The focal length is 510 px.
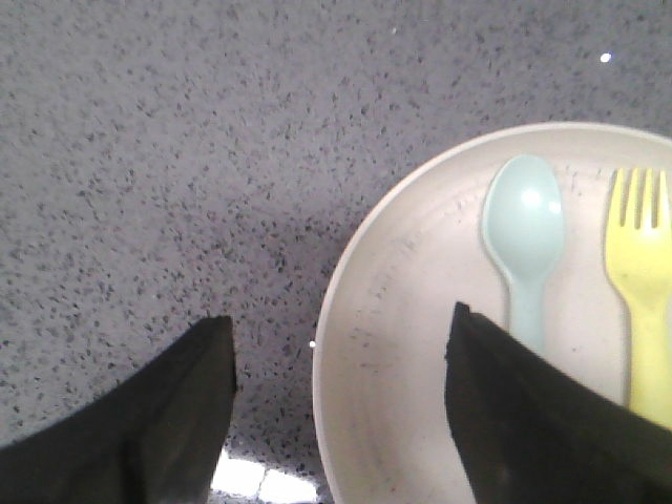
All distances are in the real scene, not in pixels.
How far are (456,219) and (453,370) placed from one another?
0.118 metres

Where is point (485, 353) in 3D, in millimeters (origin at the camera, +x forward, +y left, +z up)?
(96, -28, -23)

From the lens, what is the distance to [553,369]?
8.7cm

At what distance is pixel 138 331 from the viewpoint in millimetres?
213

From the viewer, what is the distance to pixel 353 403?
0.197m

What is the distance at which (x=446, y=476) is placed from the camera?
19.1cm

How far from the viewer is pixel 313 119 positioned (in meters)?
0.240

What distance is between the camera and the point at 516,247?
0.212 metres

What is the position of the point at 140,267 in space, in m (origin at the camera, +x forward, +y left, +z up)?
(0.221, 0.084, -0.016)

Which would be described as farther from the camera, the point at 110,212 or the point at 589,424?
the point at 110,212

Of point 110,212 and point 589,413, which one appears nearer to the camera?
point 589,413

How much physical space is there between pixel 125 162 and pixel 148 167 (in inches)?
0.43

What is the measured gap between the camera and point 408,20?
0.255 meters

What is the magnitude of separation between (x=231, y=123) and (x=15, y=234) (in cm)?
10.6

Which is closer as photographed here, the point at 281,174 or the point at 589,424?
the point at 589,424

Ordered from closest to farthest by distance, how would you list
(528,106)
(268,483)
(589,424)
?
(589,424) < (268,483) < (528,106)

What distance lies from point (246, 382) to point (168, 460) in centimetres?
13.1

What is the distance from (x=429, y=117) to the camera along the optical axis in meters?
0.240

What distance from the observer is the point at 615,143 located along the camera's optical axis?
209mm

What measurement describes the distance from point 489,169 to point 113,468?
0.187 m

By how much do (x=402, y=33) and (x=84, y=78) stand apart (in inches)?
6.10

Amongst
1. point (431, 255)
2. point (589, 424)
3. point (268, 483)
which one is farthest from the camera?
point (431, 255)

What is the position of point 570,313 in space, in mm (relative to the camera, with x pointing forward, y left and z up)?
(209, -94, -34)
